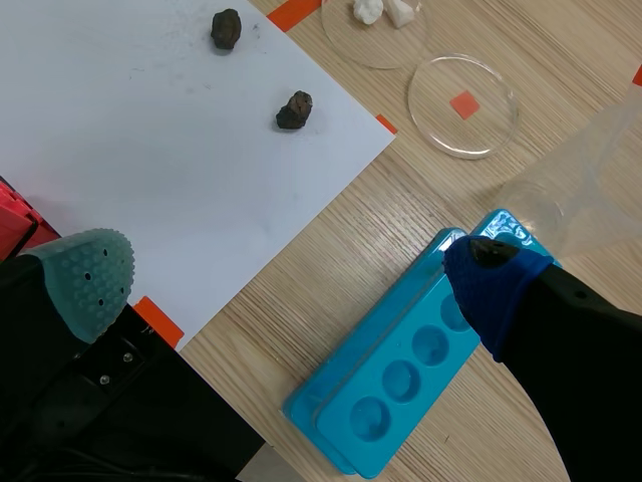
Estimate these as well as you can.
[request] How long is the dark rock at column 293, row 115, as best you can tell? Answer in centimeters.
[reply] about 3 cm
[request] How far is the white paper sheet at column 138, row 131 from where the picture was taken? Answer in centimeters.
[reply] about 26 cm
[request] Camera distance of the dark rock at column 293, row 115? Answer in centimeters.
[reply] about 27 cm
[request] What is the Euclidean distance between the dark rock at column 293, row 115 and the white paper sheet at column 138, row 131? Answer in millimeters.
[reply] about 105 mm
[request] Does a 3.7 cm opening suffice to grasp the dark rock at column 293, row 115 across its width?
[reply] yep
